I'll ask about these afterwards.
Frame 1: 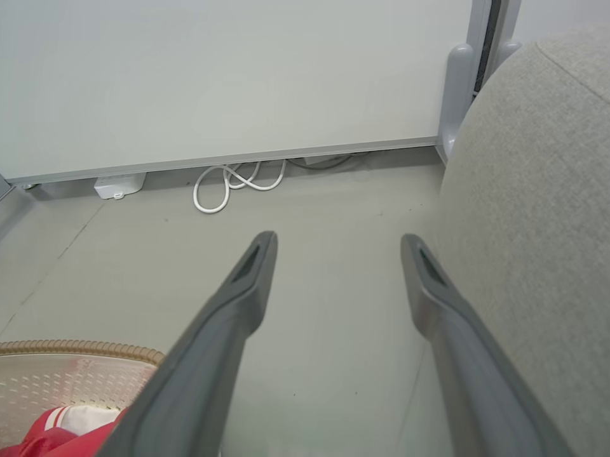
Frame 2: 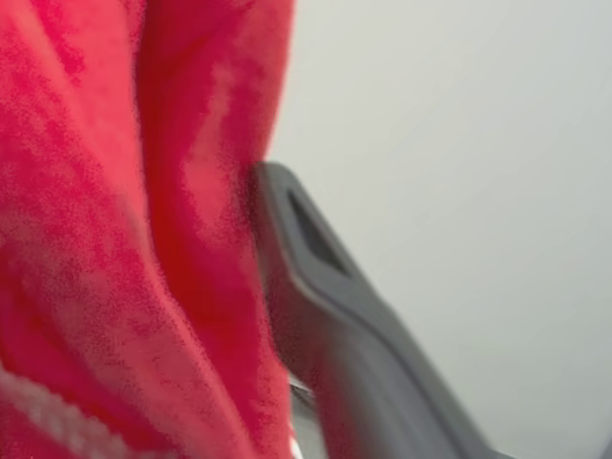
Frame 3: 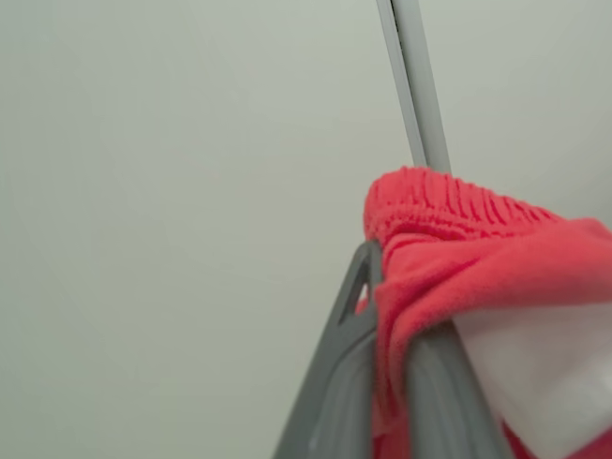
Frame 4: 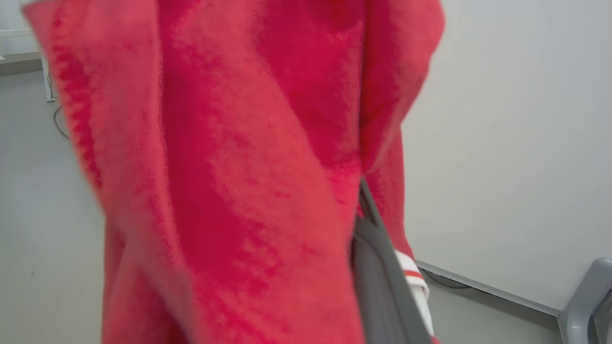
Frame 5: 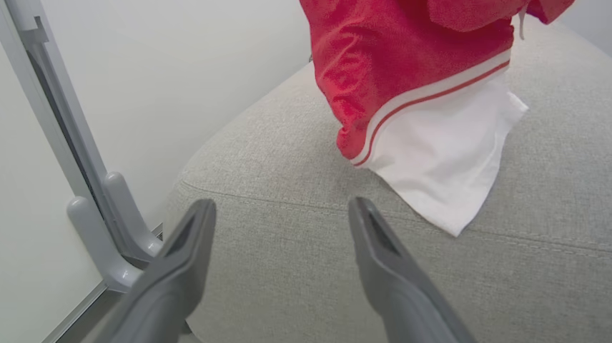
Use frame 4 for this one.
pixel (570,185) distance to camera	50 cm
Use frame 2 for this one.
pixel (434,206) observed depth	68 cm
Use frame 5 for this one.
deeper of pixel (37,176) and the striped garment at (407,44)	pixel (37,176)
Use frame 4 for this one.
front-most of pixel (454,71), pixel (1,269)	pixel (454,71)
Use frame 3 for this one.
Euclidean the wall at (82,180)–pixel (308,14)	35 cm
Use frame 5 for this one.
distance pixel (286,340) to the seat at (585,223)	28 cm
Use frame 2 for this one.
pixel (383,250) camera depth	71 cm
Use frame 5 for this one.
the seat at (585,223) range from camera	24 cm
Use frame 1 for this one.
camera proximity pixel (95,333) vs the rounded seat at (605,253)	the rounded seat at (605,253)
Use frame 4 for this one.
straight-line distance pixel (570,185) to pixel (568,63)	22 cm
